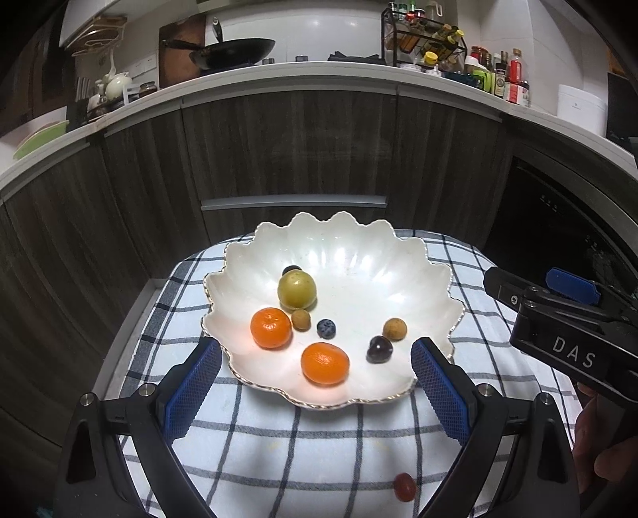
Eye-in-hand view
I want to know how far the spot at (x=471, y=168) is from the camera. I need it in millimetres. The z-distance from the camera to the spot at (x=471, y=168) is 595 mm.
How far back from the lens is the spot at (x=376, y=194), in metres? Measured from the camera, the spot at (x=376, y=194) is 0.684 m away.
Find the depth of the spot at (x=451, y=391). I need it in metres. The range from the camera to the spot at (x=451, y=391) is 0.069 m.
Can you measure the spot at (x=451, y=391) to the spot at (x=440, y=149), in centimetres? The estimated distance from the spot at (x=440, y=149) to the spot at (x=451, y=391) is 70.9 cm.
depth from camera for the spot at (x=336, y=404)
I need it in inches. From the lens, the spot at (x=336, y=404) is about 6.3 in away.
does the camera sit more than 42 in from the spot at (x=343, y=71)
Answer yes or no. no
